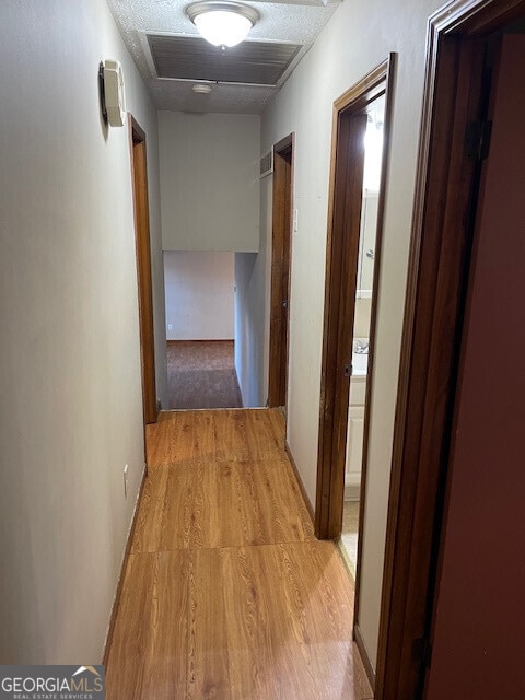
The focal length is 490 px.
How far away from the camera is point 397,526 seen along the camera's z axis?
1456mm

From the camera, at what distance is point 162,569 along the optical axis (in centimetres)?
227

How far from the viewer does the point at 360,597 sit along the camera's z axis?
6.10ft

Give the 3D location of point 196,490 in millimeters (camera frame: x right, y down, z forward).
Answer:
(-397, 844, 2918)

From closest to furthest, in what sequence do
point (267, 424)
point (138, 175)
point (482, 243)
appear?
1. point (482, 243)
2. point (138, 175)
3. point (267, 424)

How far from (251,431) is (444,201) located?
9.04ft

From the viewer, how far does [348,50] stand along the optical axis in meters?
1.87

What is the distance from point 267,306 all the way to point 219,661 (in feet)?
9.29

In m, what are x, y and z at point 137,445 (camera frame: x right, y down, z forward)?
(-0.70, 0.54, 2.72)

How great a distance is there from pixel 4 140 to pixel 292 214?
7.15ft

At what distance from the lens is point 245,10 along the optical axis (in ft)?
6.68

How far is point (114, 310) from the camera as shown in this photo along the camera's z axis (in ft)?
6.72

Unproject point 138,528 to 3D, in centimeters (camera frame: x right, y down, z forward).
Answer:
(-65, 93, 254)

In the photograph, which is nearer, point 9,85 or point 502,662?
point 9,85

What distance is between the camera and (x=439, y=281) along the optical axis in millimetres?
1251

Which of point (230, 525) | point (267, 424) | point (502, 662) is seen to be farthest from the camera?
point (267, 424)

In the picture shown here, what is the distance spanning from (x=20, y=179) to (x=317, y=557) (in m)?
2.08

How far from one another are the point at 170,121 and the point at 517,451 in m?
3.93

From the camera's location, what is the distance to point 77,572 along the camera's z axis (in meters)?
1.42

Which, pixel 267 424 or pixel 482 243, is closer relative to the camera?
pixel 482 243

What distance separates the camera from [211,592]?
2.14m

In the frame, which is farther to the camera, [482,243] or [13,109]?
[482,243]

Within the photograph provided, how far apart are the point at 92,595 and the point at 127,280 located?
141 centimetres
